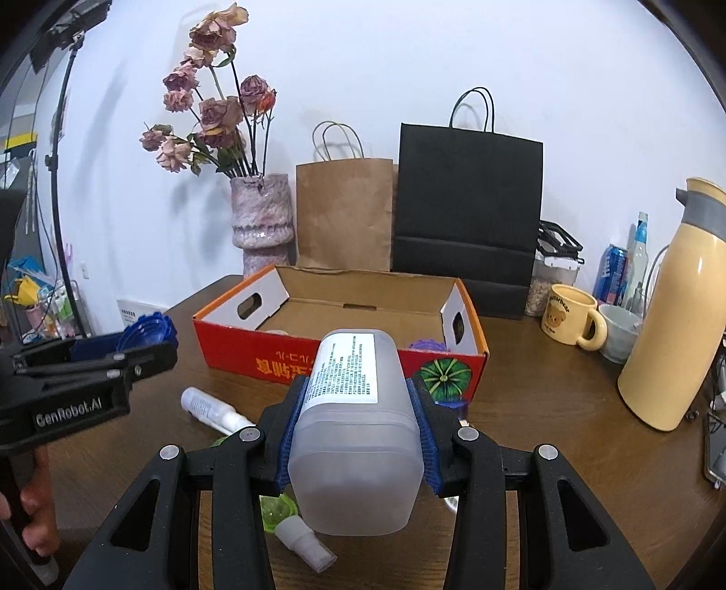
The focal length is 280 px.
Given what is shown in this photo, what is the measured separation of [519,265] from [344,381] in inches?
17.42

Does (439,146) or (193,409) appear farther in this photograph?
(439,146)

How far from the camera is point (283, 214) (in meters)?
0.514

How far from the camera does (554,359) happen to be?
336 mm

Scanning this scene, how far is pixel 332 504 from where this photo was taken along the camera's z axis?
0.070 m

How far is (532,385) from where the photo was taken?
289 mm

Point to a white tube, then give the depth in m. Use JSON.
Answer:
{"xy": [213, 411], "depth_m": 0.221}

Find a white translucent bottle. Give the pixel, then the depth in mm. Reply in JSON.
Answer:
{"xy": [356, 431], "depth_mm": 72}

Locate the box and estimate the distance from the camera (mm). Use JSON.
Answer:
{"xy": [242, 346], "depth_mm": 284}

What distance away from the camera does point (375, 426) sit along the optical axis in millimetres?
74

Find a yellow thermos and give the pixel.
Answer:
(676, 318)

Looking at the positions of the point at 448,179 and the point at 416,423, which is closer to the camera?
the point at 416,423

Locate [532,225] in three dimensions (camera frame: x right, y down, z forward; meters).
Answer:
(0.291, -0.138, 0.388)

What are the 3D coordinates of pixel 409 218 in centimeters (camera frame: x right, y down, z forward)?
(8.4, -14.9, 44.1)

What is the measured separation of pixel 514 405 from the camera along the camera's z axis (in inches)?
10.40

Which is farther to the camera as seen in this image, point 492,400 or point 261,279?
point 261,279

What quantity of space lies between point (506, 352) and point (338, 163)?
1.443 ft

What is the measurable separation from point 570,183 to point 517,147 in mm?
204

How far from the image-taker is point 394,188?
486mm

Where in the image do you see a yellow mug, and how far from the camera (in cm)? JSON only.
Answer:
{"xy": [570, 316], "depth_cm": 35.4}

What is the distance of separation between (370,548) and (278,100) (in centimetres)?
74.5

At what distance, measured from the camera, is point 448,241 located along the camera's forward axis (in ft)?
1.447
